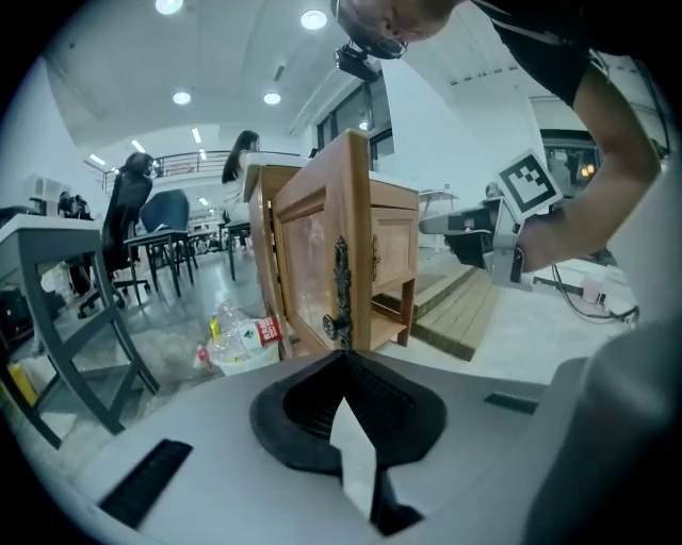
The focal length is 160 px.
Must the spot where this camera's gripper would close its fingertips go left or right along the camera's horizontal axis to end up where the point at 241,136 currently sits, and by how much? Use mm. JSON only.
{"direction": "left", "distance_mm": 817}

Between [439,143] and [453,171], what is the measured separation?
542 millimetres

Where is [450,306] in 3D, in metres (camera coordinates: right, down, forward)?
(0.778, 0.266, 1.003)

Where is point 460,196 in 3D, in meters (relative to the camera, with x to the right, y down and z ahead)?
(1.739, -1.065, 1.898)

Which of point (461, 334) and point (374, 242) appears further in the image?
point (461, 334)

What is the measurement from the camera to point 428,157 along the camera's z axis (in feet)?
6.881

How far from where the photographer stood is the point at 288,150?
5286 millimetres

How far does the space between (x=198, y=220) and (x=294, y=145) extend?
15.074ft

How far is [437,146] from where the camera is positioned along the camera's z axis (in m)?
1.926

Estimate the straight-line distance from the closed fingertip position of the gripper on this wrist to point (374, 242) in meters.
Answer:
0.419

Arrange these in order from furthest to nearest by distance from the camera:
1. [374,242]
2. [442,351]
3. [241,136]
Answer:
[241,136]
[442,351]
[374,242]

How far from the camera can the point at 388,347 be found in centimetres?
75.7

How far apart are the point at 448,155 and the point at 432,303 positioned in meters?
2.393

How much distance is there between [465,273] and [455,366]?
3.871ft

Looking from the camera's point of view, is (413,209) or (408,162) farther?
(408,162)

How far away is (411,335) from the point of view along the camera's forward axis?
2.746 ft

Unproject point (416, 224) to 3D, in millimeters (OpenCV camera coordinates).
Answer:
(305, -185, 607)

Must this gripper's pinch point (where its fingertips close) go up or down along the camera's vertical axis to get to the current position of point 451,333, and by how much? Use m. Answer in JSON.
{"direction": "down", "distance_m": 0.289}

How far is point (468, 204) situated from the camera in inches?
72.57

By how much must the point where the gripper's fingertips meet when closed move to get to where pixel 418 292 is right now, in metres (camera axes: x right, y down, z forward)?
(0.505, 0.102, 0.895)

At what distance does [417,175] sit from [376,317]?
8.802 ft

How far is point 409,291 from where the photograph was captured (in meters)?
0.678

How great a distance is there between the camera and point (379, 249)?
0.519 meters

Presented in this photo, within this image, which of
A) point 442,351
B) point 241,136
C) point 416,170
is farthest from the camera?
point 416,170

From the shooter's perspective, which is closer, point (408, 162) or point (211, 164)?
point (408, 162)

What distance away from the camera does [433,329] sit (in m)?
0.760

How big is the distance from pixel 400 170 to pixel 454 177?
1028 mm
